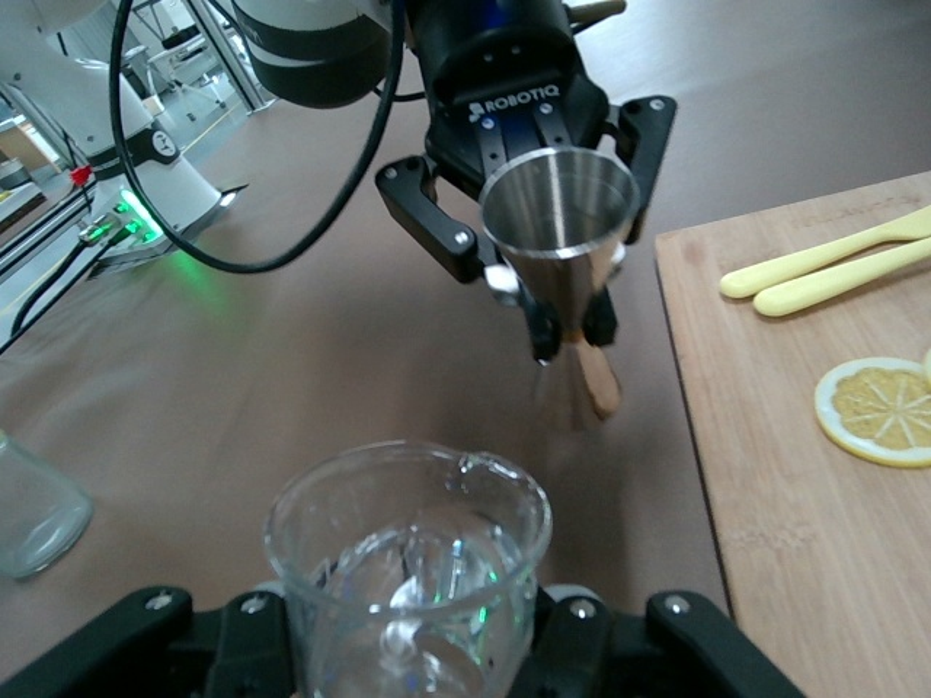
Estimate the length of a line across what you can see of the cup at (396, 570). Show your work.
Actual size ≈ 5.9 cm
Endpoints: (277, 570), (533, 570)
Size in the image = 533 - 277 = 256 px
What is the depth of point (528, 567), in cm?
13.9
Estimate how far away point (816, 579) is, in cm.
20.9
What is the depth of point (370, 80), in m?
0.33
